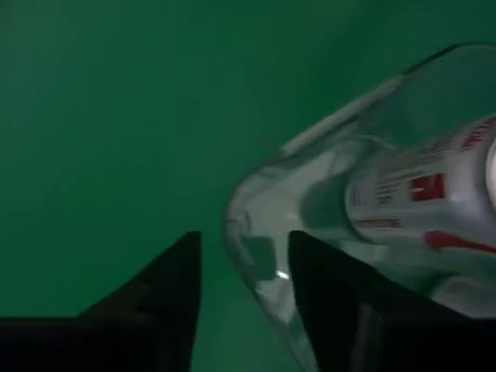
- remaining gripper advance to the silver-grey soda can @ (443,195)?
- approximately 3.7 cm
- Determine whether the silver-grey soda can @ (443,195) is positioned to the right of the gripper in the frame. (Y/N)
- Y
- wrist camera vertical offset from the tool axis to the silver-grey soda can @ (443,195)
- up by 0.4 cm
